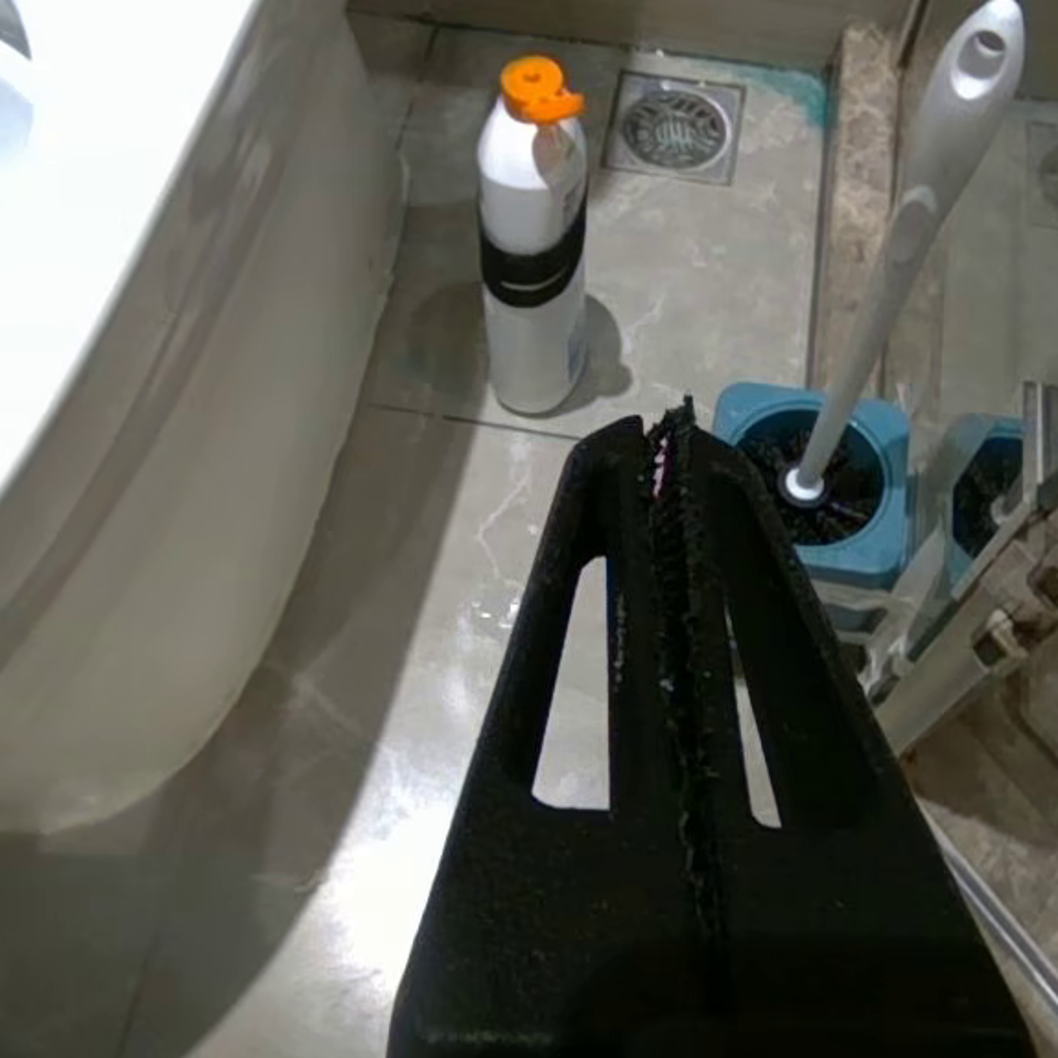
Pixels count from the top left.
- Which of the floor drain at [673, 122] or the cleaner at [535, 141] could the wrist camera touch with a longer straight move?
- the floor drain
- If someone said the cleaner at [535, 141] is farther from the camera than the floor drain at [673, 122], would they be wrong or right?
- wrong
